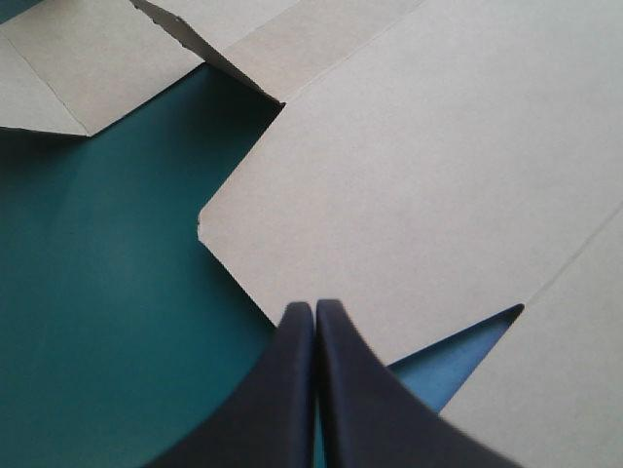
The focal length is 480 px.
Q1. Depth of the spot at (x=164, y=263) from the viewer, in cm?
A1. It's 27 cm away.

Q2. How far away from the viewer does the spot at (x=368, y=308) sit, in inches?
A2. The camera is 10 in from the spot at (x=368, y=308).

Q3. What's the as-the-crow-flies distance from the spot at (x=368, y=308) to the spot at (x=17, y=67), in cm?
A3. About 30 cm, straight-line.

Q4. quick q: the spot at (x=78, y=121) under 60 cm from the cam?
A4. Yes

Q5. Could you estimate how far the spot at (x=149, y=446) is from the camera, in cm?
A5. 22 cm.

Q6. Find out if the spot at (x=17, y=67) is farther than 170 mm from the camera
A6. Yes

